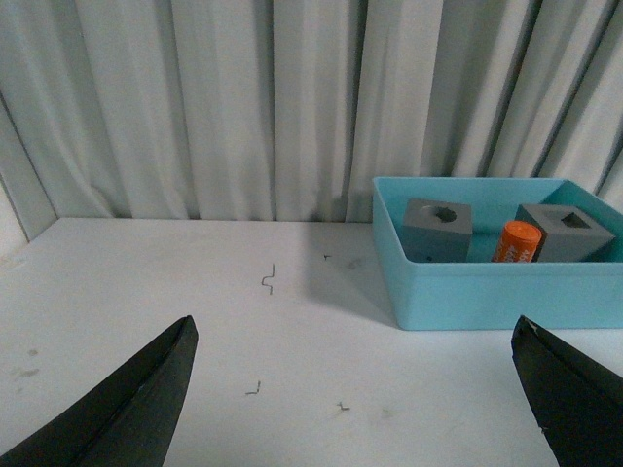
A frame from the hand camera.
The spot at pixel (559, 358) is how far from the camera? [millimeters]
Roughly 83 millimeters.

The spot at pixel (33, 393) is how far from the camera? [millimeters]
Roughly 382 millimeters.

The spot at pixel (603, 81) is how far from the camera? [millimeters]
Roughly 537 millimeters.

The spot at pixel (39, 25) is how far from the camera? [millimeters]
Roughly 502 millimeters.

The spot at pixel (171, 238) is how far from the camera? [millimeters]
Roughly 628 millimeters.

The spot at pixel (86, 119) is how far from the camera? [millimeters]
Roughly 577 millimeters.

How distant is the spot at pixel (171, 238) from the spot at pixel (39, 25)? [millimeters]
Looks like 331 millimeters.

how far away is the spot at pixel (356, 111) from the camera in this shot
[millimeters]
Roughly 573 millimeters from the viewpoint.

